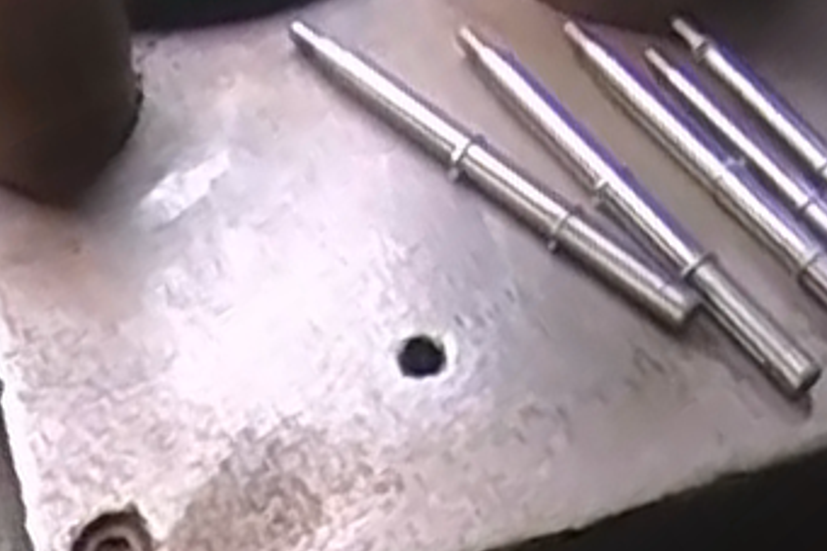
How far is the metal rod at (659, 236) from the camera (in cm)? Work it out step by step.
Edge pixels: (459, 30), (809, 389)
Actual span ~ 15.6 cm
Apparent span = sqrt((809 - 459)**2 + (389 - 30)**2) = 501 px
Focal length ~ 1660 px
Depth = focal length * actual span / apparent span = 1660 * 15.6 / 501 = 51.7 cm
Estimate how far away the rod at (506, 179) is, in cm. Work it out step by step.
Edge pixels: (288, 29), (690, 321)
Actual span ~ 15.6 cm
Apparent span = sqrt((690 - 288)**2 + (321 - 29)**2) = 497 px
Depth = focal length * actual span / apparent span = 1660 * 15.6 / 497 = 52.1 cm
